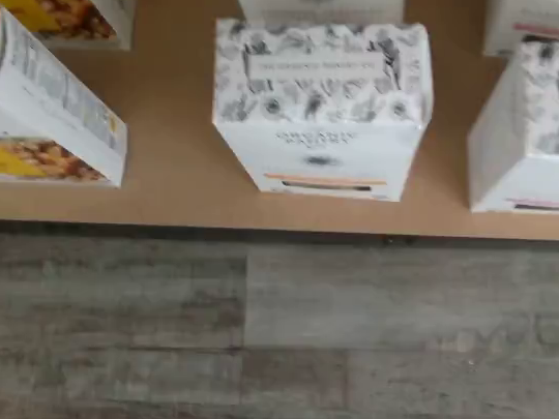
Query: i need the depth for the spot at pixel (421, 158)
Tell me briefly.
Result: Close to 525 millimeters.
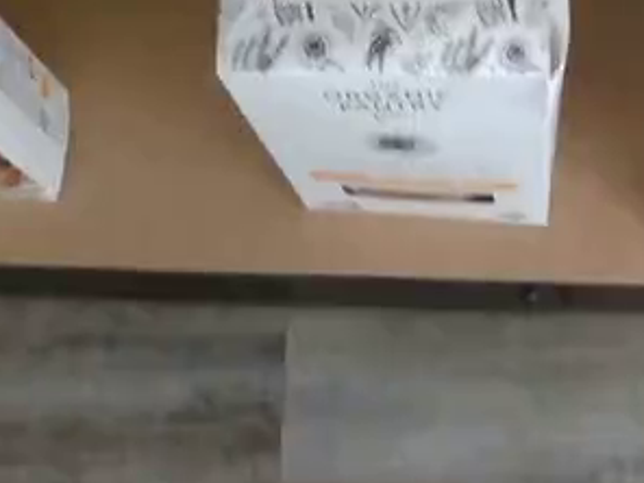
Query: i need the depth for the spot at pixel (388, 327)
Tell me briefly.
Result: Close to 705 millimeters.
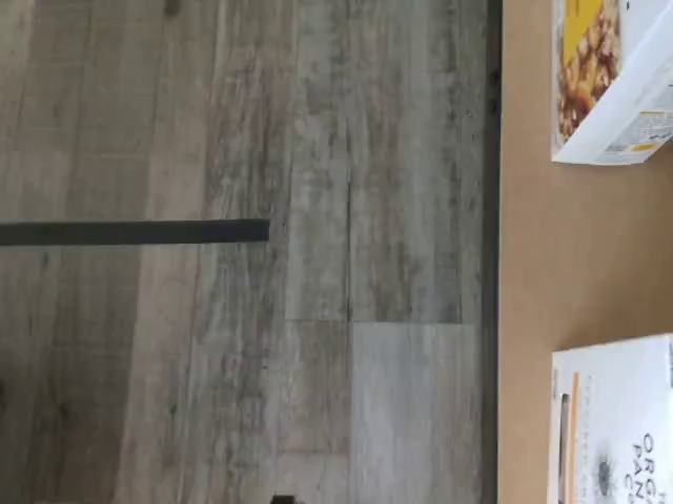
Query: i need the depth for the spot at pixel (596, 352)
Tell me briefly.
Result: Close to 300 millimeters.
